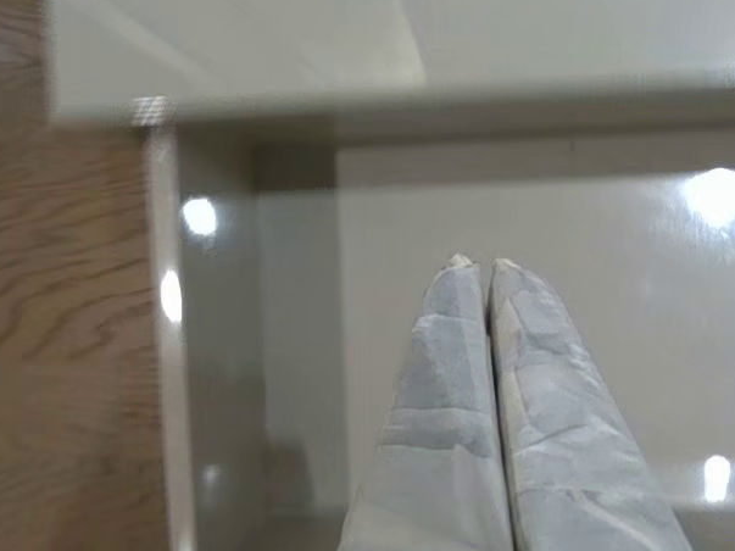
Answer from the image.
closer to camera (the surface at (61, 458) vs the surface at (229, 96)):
surface at (229, 96)
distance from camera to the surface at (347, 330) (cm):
60
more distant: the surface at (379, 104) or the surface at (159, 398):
surface at (159, 398)
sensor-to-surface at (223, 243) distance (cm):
54
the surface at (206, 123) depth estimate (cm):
52
